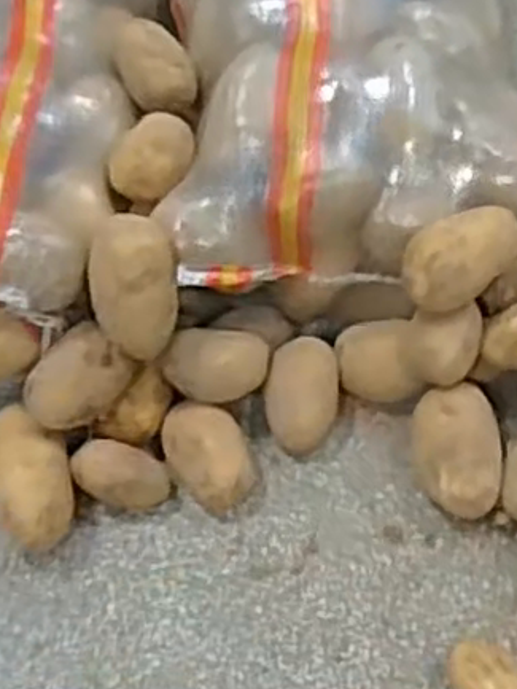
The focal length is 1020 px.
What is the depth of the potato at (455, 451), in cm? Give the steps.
Edges: (464, 382), (470, 521)
Actual size ≈ 11.5 cm
Size in pixels = √((470 - 464)² + (521 - 382)²) = 139 px
Depth = focal length · actual size / size in pixels = 1020 · 11.5 / 139 = 84.4 cm
